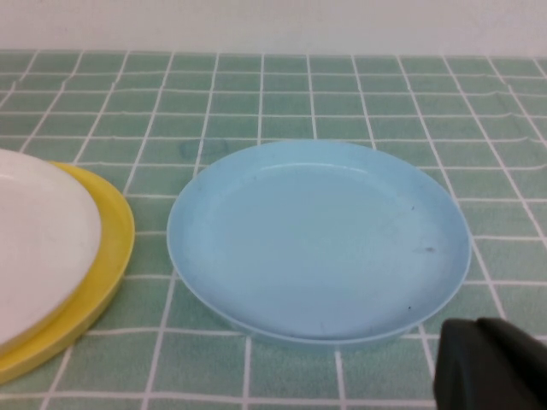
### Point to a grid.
(342, 94)

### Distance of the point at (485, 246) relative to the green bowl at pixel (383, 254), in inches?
Not found

